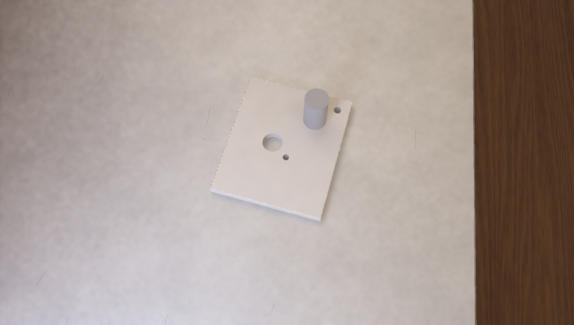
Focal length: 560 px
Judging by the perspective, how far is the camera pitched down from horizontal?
Approx. 66°.

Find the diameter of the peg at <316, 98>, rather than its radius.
Approx. 2.6 cm.

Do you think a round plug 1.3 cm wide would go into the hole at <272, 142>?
Yes.

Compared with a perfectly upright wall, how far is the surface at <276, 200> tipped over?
Approx. 90°.

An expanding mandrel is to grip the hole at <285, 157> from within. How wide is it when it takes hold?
Approx. 0.7 cm.

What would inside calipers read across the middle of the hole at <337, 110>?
Approx. 0.8 cm.

